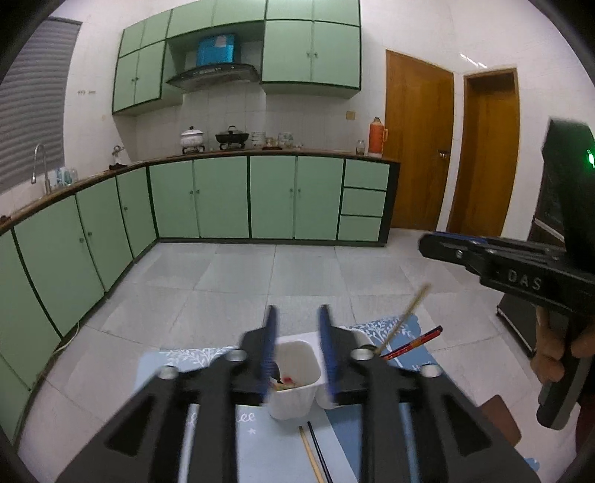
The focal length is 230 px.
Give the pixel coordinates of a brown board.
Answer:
(498, 420)

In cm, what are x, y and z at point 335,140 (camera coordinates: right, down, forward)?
(37.0, -108.4, 200.1)

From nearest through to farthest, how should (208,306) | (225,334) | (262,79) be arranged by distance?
(225,334)
(208,306)
(262,79)

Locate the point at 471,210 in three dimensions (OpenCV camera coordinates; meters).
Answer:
(1.970, -0.481, 1.999)

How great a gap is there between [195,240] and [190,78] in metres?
1.457

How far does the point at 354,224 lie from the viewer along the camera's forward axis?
1.845 m

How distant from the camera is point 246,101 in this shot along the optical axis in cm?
180.0

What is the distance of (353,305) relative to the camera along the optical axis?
1.281 meters

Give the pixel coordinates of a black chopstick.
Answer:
(319,453)

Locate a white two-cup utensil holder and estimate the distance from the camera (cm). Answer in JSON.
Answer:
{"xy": [294, 375], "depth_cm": 27.6}

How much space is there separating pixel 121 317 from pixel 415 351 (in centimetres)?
144.9

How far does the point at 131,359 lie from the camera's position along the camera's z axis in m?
0.802

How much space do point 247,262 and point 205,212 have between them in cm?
58.6

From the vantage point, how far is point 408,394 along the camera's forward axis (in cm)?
6.7

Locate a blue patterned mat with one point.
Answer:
[263, 449]

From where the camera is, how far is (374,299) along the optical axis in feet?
4.375

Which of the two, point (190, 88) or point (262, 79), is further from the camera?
point (190, 88)

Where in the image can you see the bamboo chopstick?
(399, 322)

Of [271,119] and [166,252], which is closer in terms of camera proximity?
[166,252]

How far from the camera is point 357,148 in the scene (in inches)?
64.84

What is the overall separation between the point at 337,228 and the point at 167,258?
1.436 m

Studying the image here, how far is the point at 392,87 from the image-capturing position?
1695 millimetres
